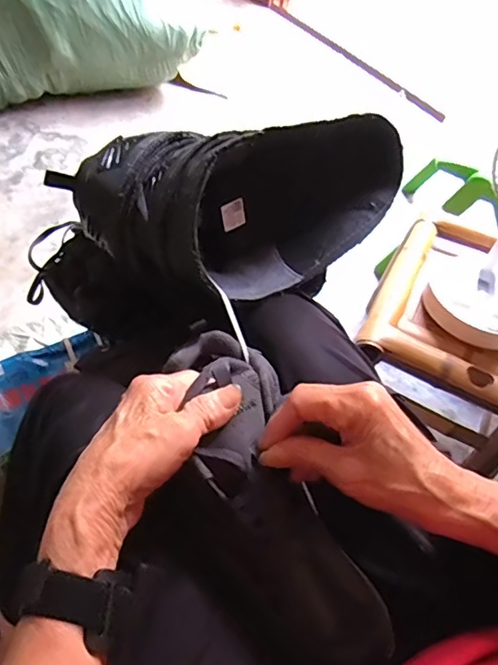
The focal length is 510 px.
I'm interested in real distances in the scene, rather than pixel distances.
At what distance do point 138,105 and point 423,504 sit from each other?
1576 millimetres

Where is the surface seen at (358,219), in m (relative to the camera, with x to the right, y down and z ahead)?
(0.110, -0.114, 0.526)

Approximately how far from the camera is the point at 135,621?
11.78 inches

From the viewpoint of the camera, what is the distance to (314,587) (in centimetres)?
32.9

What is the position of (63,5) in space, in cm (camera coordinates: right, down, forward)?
(-48.2, -84.7, 129.1)

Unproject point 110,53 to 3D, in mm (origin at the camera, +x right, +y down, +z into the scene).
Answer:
(-389, -781, 1409)

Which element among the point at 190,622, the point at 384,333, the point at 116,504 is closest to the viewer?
the point at 116,504

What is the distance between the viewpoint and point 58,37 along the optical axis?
4.358 ft

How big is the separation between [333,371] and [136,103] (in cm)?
143.7

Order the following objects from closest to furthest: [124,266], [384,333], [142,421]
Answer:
[142,421] → [124,266] → [384,333]

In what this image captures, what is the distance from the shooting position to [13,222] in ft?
3.788

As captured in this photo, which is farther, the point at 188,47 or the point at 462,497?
the point at 188,47

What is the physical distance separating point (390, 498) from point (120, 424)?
0.164 metres

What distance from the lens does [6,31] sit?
4.236 feet

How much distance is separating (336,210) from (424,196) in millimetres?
989

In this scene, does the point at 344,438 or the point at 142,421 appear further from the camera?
the point at 344,438

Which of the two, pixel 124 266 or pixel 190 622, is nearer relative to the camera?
pixel 190 622

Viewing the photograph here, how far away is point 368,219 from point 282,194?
9.1cm

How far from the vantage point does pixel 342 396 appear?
1.041ft

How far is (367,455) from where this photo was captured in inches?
12.34

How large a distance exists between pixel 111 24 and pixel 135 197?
3.807 ft

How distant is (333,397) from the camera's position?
1.048 feet

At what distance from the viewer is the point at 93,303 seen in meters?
0.542
